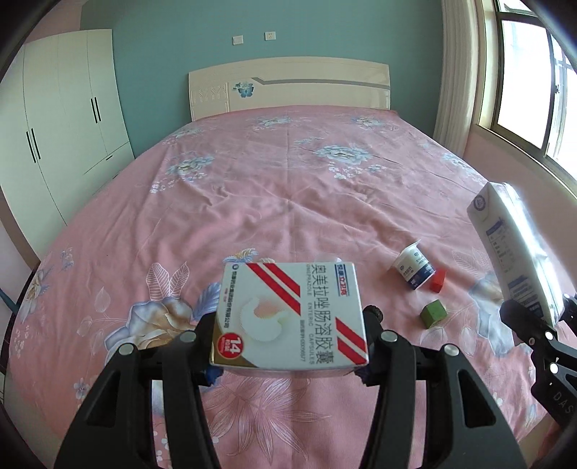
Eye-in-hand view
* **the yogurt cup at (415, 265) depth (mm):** 309
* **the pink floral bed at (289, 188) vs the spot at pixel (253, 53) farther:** spot at pixel (253, 53)
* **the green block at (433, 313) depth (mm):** 261
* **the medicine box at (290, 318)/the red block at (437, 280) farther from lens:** red block
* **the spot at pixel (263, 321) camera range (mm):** 76
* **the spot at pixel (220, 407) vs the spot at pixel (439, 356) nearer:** spot at pixel (439, 356)
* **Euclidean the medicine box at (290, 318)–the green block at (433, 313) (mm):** 288
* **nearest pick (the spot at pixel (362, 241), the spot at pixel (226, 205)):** spot at pixel (362, 241)
